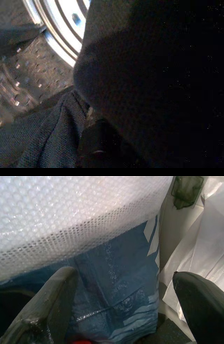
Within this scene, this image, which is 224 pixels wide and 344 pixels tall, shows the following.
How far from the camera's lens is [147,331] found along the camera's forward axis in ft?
2.052

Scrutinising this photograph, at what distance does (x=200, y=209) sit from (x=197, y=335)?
427mm

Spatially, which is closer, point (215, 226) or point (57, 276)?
point (57, 276)

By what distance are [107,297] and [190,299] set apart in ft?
1.107

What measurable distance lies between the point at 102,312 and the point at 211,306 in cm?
39.0

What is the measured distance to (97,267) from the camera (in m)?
0.343

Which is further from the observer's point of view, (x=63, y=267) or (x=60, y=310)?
(x=63, y=267)

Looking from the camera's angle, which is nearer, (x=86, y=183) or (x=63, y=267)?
(x=63, y=267)

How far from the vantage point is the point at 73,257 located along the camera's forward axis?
0.973ft

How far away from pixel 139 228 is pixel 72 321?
1.017ft

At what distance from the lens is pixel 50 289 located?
0.067 meters

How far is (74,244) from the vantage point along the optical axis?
0.887ft

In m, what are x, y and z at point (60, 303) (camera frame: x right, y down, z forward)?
(-0.025, 0.020, 0.066)

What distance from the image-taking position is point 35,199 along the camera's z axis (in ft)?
0.598

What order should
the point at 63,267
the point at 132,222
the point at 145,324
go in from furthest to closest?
the point at 145,324, the point at 132,222, the point at 63,267

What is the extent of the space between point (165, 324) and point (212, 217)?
59.8cm

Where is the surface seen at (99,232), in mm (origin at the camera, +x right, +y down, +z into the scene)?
(-28, -56, 287)

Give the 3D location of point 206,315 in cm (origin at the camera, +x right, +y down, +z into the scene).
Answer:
(4.4, 2.6, 6.7)

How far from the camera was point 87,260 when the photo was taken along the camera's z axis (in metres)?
0.318

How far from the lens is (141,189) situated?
284mm

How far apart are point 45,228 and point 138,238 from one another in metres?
0.252

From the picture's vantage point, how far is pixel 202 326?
71 millimetres

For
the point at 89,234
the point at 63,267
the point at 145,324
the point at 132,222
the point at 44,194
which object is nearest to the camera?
the point at 63,267
